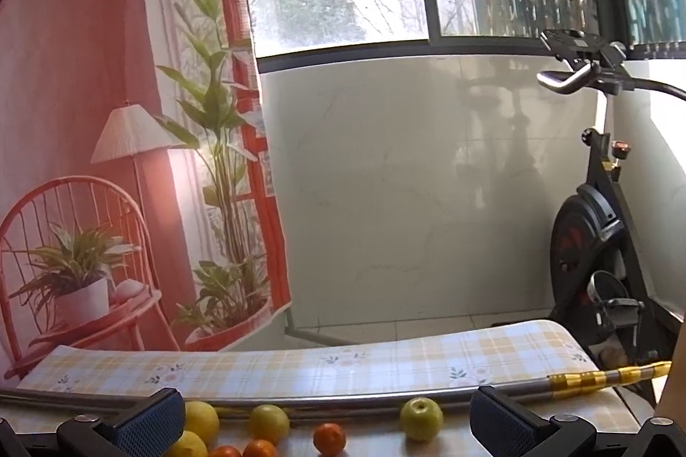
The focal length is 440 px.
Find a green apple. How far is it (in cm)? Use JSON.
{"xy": [421, 418], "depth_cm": 43.8}
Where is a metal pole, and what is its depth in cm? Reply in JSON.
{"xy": [348, 399], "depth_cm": 49.9}
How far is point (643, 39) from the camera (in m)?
1.093
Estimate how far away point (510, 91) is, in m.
1.326
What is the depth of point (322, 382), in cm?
58.6
